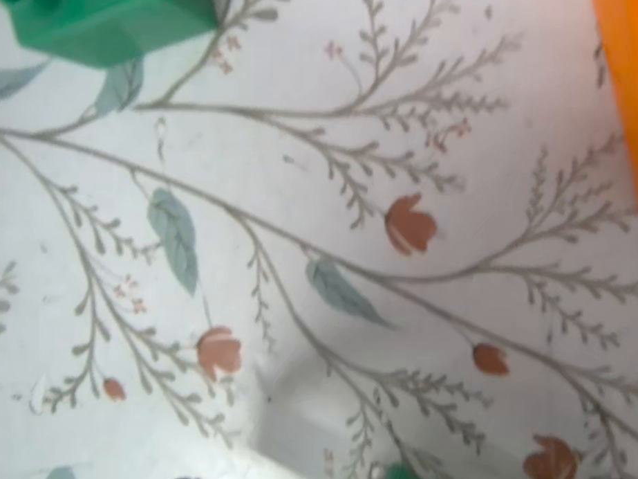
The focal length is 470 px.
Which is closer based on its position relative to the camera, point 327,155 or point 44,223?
point 327,155

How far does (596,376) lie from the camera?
8.6cm

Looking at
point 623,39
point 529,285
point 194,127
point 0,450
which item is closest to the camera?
point 623,39

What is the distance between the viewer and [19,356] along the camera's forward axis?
135 millimetres

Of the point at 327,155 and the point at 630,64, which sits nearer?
the point at 630,64

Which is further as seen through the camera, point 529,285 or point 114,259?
point 114,259

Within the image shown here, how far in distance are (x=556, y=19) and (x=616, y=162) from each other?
0.093 feet

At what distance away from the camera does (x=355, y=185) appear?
100 millimetres

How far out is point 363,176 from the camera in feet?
0.33

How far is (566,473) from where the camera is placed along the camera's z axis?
9.0 centimetres

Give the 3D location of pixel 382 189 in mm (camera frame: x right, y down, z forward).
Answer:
(14, -10, 98)

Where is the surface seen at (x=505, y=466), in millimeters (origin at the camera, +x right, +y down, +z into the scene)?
(41, 46, 94)

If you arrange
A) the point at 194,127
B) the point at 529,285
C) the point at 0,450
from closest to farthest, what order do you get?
the point at 529,285 → the point at 194,127 → the point at 0,450

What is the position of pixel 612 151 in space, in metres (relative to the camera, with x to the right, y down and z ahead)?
(0.057, -0.016, 0.082)

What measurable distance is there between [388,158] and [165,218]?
5.4 cm

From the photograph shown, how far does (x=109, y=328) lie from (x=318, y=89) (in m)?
0.07

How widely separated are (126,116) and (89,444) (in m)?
0.08

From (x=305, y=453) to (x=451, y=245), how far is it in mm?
57

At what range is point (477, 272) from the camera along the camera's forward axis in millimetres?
93

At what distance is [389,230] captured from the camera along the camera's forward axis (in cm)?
9.9

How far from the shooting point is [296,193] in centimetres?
10.5

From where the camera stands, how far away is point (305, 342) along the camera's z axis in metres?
0.11
